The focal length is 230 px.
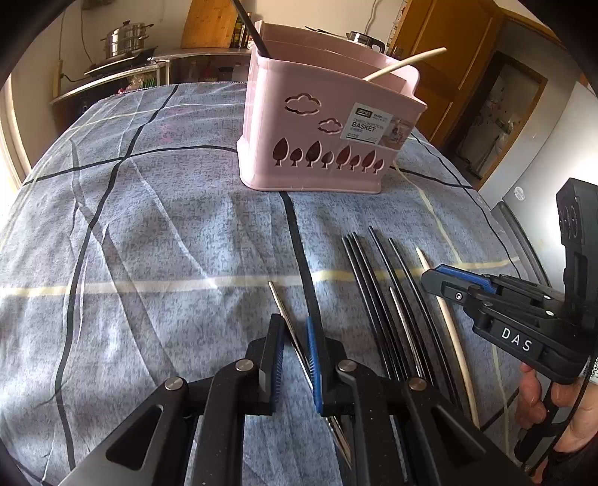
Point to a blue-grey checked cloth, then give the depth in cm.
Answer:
(149,232), 13.8 cm

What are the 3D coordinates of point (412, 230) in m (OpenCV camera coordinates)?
(0.114, -0.030, 0.204)

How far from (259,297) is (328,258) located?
57 mm

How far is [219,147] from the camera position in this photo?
0.209 m

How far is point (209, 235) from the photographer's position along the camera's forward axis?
14.9cm

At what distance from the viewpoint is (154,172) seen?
0.559 ft

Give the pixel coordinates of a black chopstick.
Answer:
[252, 27]

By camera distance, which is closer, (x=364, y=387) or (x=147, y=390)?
(x=364, y=387)

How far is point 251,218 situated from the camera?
16.4 centimetres

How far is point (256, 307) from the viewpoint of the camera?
0.130m

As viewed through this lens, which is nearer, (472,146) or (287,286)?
(287,286)

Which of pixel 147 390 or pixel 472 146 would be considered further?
pixel 472 146

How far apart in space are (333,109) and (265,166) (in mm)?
71

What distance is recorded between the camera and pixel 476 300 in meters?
0.113

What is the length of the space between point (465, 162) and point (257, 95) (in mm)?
3817

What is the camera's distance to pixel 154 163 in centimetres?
17.7

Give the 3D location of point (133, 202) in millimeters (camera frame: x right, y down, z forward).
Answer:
(-131, -48, 148)

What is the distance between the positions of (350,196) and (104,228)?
215 millimetres

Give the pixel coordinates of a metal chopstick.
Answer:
(285, 318)

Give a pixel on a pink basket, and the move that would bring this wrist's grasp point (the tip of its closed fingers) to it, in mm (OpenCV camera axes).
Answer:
(321, 123), offset (19, -139, 20)

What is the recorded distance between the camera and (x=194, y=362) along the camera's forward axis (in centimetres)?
10.4

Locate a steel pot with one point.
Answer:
(125, 37)
